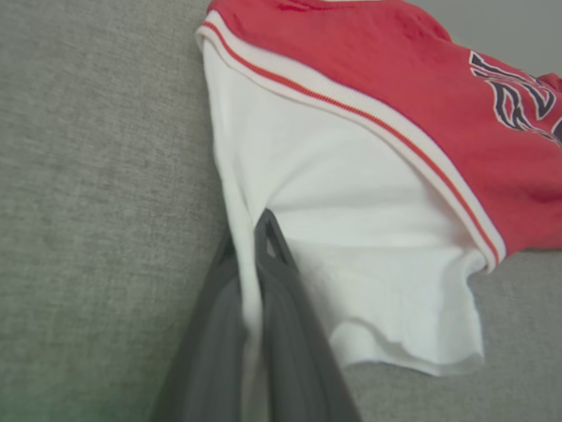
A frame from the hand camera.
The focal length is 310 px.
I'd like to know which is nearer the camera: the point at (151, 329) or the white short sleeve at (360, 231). the point at (151, 329)
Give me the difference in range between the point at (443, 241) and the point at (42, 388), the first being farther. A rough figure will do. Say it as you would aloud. seven centimetres
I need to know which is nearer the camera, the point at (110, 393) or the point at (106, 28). the point at (110, 393)
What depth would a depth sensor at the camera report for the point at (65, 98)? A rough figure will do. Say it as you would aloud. nine centimetres
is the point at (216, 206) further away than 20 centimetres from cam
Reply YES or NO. NO
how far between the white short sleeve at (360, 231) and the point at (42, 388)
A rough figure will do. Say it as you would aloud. ten centimetres
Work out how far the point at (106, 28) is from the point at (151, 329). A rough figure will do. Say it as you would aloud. eleven centimetres
